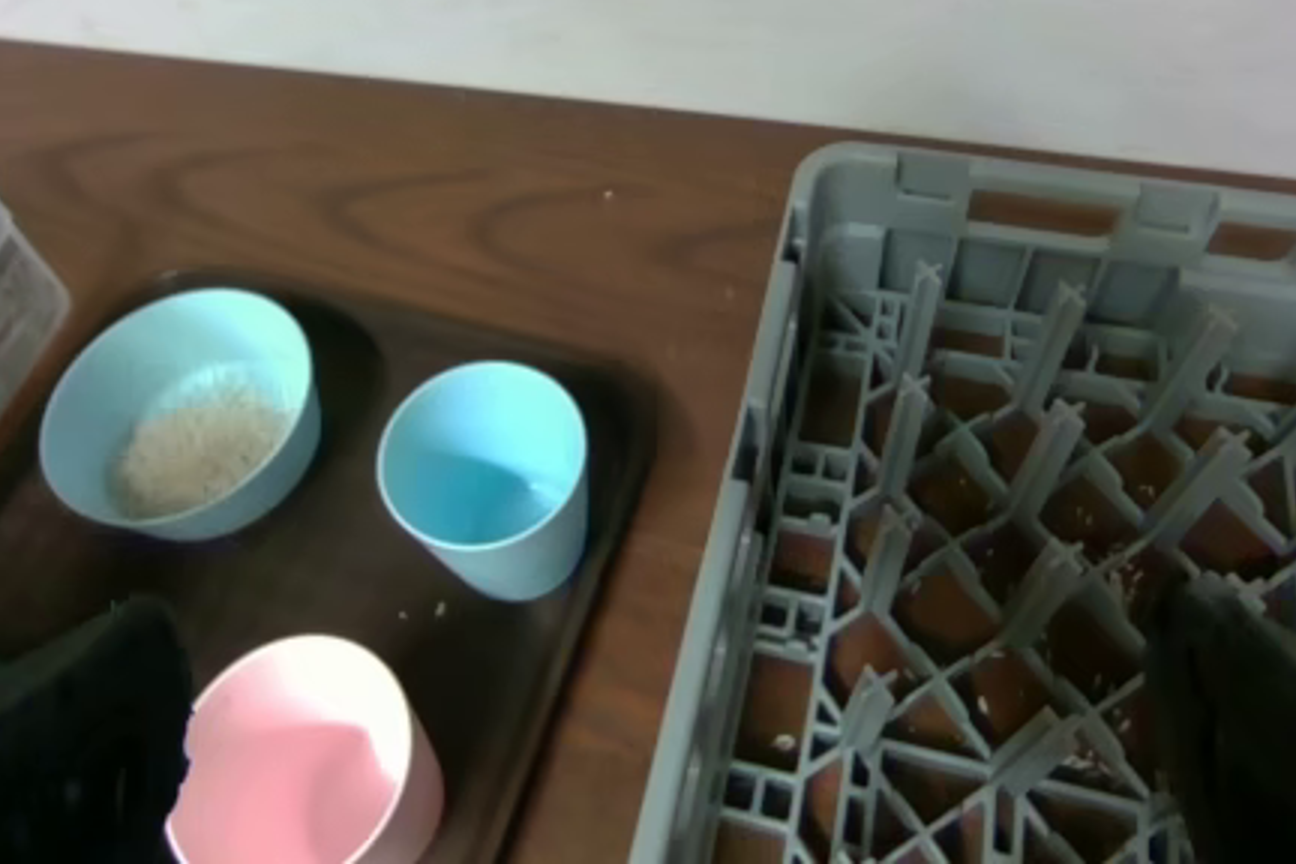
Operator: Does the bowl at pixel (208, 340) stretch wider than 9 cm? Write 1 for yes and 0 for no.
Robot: 1
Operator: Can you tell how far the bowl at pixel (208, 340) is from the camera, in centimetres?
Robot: 46.9
